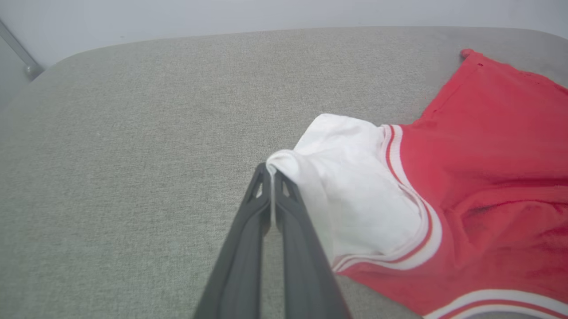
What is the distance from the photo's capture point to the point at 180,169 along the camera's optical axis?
0.20m

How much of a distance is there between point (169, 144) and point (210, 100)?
7.1 cm

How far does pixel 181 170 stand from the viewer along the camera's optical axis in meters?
0.20

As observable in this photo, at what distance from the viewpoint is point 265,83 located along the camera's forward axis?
0.27 m

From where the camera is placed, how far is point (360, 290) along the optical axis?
148 millimetres

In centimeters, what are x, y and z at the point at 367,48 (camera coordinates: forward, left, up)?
(33.4, -13.4, 16.4)

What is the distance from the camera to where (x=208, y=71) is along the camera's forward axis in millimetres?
293

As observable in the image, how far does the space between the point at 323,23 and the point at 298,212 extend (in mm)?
638

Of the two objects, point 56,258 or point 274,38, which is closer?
point 56,258

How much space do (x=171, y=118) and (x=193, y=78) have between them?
0.07 metres

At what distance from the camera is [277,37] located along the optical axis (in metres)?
0.36

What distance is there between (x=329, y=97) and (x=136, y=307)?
25.5 cm

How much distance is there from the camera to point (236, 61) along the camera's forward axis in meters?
0.31

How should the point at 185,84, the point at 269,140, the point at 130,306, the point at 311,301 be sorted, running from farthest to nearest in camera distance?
the point at 185,84 → the point at 269,140 → the point at 130,306 → the point at 311,301

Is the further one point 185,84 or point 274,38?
point 274,38

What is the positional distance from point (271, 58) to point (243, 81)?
2.75 inches

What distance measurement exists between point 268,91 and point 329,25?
0.45 metres

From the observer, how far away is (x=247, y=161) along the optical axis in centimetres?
20.0

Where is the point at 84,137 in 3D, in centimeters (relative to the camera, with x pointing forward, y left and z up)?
(22.2, 21.0, 1.6)

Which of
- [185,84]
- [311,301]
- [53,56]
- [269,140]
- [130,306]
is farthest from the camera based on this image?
[53,56]

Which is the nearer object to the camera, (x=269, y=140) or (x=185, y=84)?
(x=269, y=140)

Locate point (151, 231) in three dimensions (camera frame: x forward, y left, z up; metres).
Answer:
(0.165, 0.101, -0.061)

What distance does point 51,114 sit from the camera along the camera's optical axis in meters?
0.25
